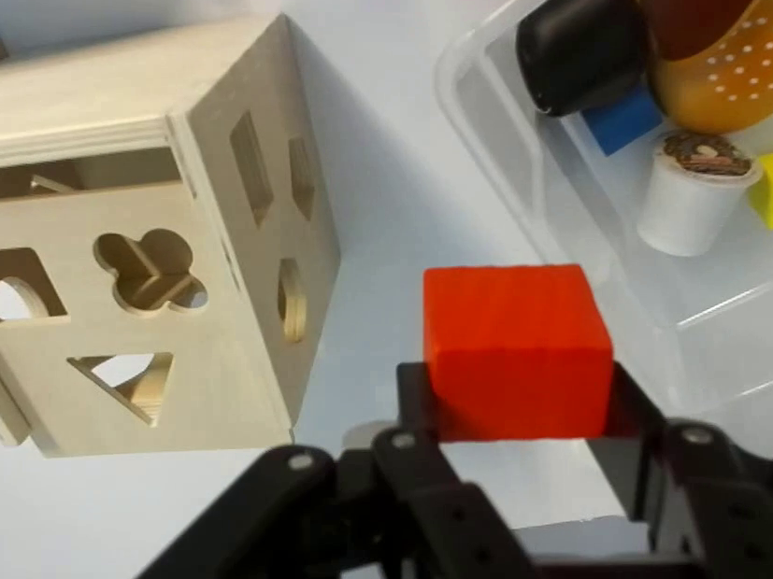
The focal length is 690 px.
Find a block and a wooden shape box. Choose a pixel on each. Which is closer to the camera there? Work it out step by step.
Block: pixel (516, 338), depth ≈ 14.9 cm
Wooden shape box: pixel (129, 142), depth ≈ 21.8 cm
Comparison: 14.9 < 21.8
Answer: block
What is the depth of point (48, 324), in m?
0.283
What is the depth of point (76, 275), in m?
0.267
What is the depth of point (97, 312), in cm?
27.7
